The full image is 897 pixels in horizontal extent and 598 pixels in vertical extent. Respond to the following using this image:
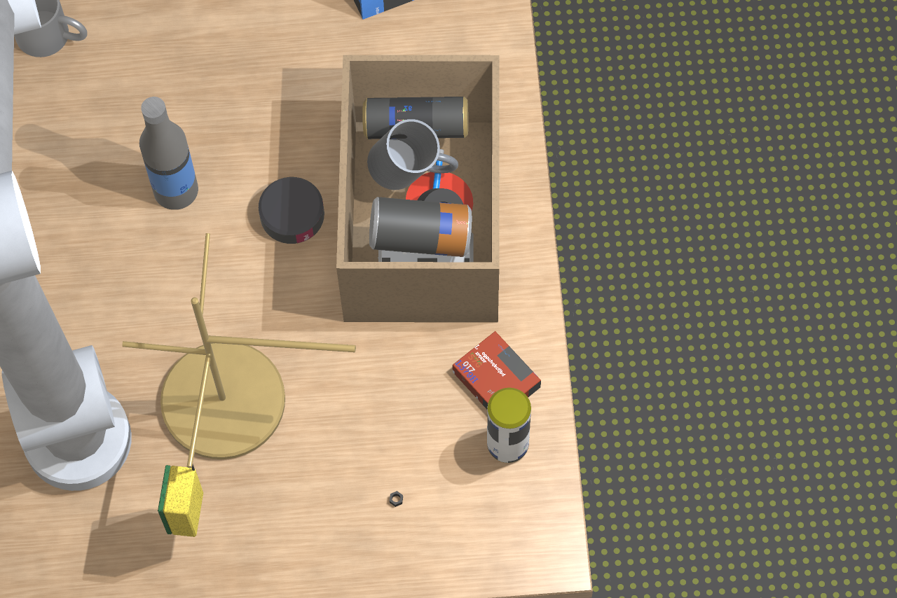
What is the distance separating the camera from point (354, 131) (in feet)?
9.898

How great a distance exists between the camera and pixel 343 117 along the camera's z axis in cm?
287.6

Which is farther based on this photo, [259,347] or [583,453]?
[583,453]

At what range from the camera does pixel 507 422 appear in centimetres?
274.8

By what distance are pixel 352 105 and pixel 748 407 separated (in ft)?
3.264

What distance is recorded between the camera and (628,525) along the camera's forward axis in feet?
11.660

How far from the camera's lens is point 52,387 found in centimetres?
257.8

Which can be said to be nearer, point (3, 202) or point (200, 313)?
point (3, 202)

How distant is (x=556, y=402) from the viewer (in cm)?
290.1

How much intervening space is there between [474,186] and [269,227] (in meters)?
0.280

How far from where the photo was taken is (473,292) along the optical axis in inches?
112.48

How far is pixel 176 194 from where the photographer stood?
9.759 ft

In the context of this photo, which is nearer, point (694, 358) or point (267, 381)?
point (267, 381)

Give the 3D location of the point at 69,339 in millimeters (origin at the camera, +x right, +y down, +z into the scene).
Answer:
(-490, 52, 2944)

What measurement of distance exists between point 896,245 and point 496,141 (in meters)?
1.116

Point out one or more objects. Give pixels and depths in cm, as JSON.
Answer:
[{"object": "sponge", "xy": [180, 501], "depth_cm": 270.3}, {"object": "can", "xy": [420, 227], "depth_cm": 281.7}]

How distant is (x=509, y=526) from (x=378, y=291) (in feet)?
1.106

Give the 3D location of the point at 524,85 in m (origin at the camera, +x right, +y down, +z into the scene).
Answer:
(0.103, -0.289, 3.084)
